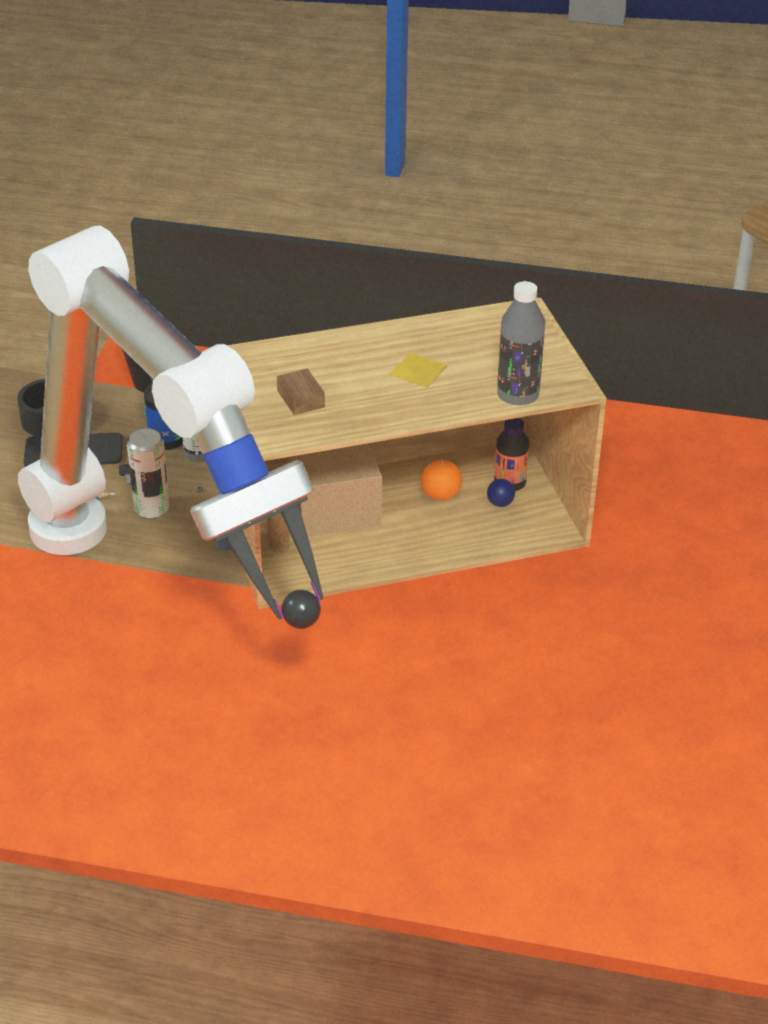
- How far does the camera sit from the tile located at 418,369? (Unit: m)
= 2.46
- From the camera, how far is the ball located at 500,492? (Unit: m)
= 2.62
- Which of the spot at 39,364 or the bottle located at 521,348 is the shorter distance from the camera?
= bottle located at 521,348
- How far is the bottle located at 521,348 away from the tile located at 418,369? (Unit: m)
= 0.18
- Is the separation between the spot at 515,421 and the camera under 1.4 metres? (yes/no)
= no
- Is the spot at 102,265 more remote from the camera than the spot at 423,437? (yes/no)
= no
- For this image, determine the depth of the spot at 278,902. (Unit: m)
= 2.11
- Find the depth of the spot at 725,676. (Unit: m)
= 2.39
